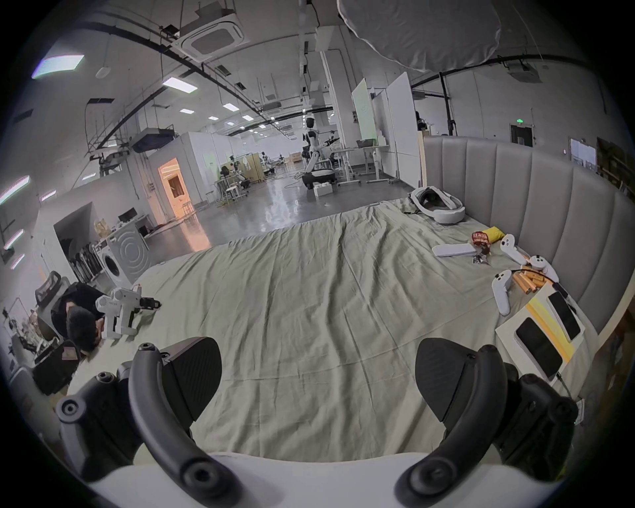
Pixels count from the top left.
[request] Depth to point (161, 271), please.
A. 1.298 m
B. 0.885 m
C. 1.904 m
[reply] B.
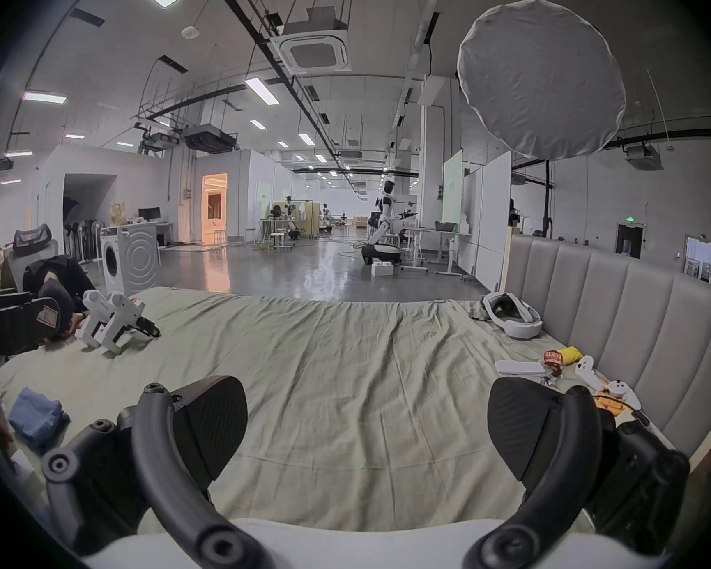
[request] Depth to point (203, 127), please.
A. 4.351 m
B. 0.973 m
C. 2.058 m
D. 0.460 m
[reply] A.
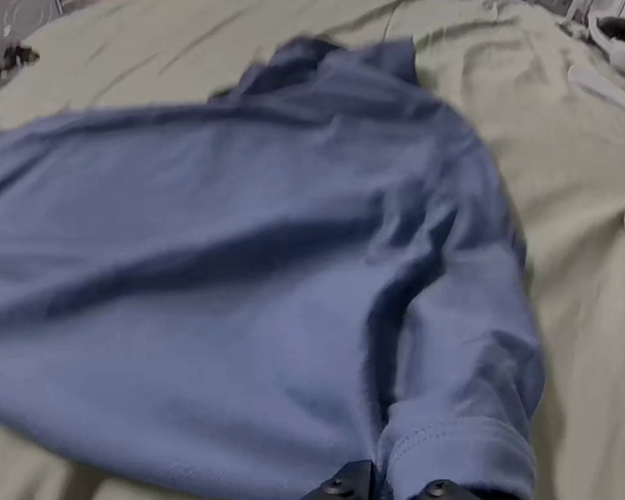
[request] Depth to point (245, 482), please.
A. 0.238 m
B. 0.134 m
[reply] B.
